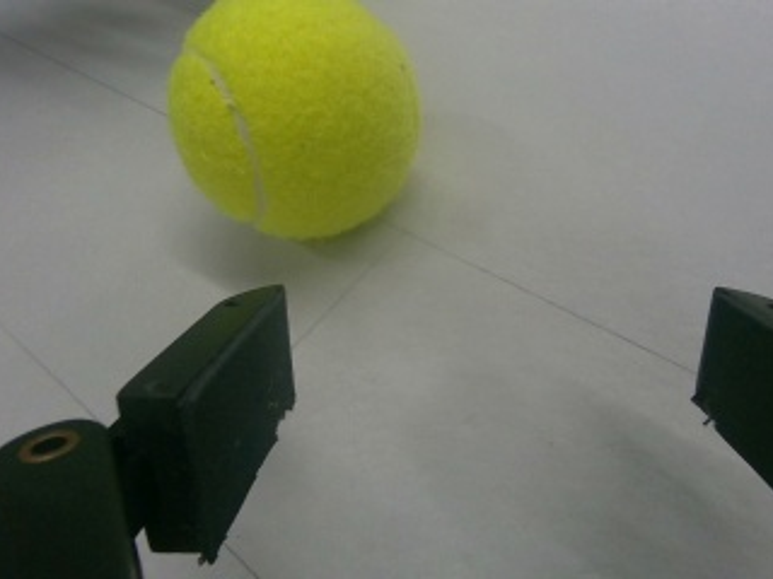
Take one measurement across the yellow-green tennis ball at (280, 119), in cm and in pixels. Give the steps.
Actual span ≈ 6.1 cm
Endpoints: (170, 119), (419, 119)
Span in pixels = 419 - 170 = 249 px
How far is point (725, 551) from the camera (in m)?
0.104
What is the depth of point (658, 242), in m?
0.152
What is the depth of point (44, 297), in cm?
16.0
